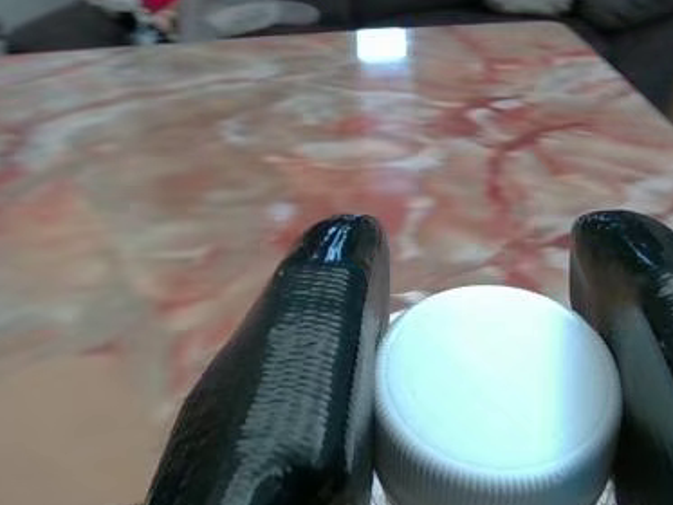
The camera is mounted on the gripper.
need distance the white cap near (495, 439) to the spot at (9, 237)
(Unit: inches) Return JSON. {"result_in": 17.0}
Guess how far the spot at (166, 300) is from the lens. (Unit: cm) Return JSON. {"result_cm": 37.2}
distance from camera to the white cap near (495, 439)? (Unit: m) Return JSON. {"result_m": 0.073}
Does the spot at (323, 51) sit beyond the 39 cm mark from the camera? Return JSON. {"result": true}
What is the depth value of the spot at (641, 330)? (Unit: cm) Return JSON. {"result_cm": 7.1}
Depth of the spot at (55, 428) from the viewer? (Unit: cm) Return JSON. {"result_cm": 28.8}
